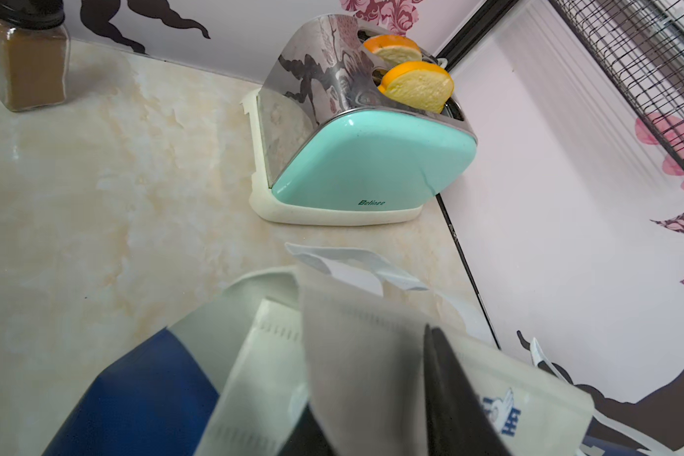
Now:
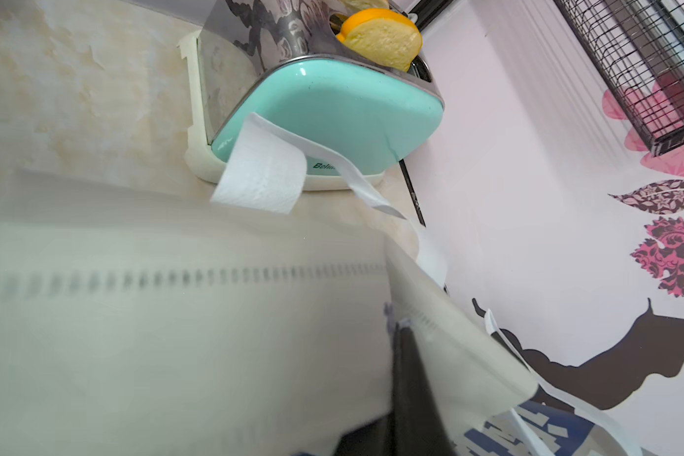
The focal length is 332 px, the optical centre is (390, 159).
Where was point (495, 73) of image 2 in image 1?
[524, 105]
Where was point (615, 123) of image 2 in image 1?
[651, 149]
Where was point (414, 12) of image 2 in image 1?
[443, 55]
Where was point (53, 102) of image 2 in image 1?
[148, 158]
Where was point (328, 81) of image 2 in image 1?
[374, 128]
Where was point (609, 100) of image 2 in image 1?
[641, 127]
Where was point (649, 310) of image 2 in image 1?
out of view
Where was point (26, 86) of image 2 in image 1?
[128, 146]
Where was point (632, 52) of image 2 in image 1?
[660, 80]
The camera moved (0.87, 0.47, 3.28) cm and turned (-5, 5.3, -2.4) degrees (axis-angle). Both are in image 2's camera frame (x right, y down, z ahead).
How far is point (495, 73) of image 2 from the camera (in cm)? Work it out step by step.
Same point in image 1: (524, 105)
Lens distortion: small
Corrected for the turn = (524, 105) rotated by (5, -5.3, 2.4) degrees = (494, 82)
Parallax in y = 82 − 73 = 9 px, too small to triangulate
Depth by eye ≈ 55.0 cm
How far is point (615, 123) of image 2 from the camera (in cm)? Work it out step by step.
Same point in image 1: (651, 149)
Lens distortion: small
Corrected for the turn = (651, 149) rotated by (5, -5.3, 2.4) degrees = (606, 131)
Parallax in x = 606 − 615 = -9 px, too small to triangulate
Depth by eye ≈ 43.9 cm
